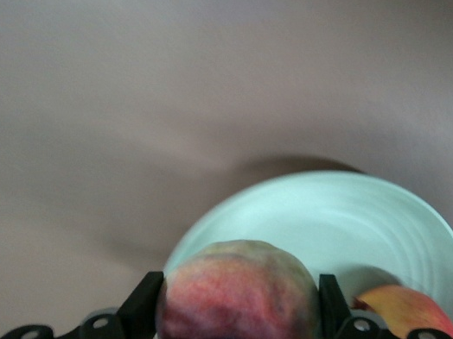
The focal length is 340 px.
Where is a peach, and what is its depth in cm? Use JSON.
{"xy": [243, 293], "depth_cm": 12.5}
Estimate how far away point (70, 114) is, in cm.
21.0
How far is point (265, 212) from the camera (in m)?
0.23
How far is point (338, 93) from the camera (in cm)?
21.9
